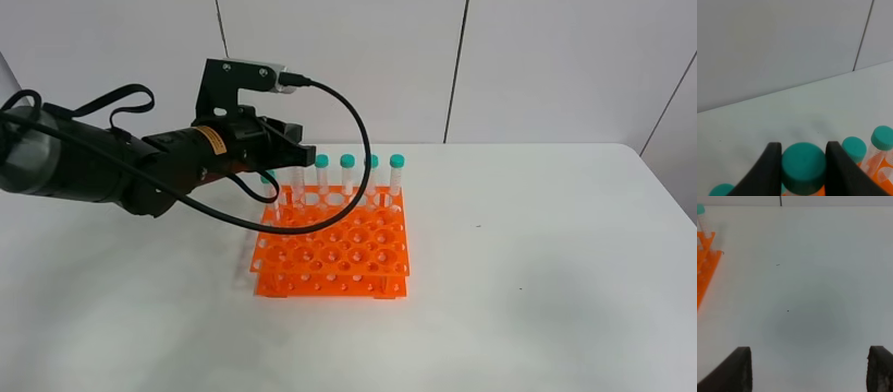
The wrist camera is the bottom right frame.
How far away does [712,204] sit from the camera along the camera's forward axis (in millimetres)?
701

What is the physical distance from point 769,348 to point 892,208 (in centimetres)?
47.9

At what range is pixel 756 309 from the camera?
1.528 ft

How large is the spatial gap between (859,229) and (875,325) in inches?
10.43

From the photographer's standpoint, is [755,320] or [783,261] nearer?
[755,320]

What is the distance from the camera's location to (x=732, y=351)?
414mm

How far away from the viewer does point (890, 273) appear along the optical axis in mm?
516

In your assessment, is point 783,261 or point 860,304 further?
point 783,261

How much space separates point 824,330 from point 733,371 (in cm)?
34.8

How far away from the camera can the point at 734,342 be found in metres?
0.424

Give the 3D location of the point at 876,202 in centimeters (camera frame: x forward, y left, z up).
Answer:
(66.5, -20.2, 22.7)

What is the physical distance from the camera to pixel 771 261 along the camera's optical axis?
54.8cm

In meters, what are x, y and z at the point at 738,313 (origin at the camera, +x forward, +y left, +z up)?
(0.462, 0.098, -0.033)

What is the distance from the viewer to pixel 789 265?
537 mm

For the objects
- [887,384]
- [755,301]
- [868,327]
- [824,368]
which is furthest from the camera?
[755,301]

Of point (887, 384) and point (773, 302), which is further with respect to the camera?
point (773, 302)

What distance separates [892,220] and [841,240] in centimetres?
14.3

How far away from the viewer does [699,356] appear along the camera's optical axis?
0.409m

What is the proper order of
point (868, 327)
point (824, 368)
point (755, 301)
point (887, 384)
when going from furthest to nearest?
point (755, 301)
point (868, 327)
point (824, 368)
point (887, 384)

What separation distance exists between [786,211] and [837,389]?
1.507ft

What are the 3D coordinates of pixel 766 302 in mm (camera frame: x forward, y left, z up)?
(476, 52, -15)

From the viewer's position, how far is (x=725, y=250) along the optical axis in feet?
1.884
